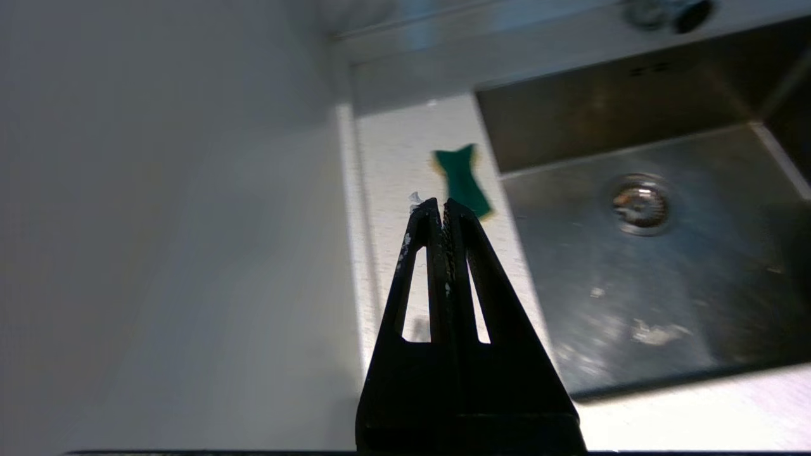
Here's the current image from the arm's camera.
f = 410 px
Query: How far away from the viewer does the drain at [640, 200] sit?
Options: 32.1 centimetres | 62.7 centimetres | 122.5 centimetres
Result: 62.7 centimetres
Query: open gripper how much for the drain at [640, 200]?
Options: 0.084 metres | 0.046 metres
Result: 0.084 metres
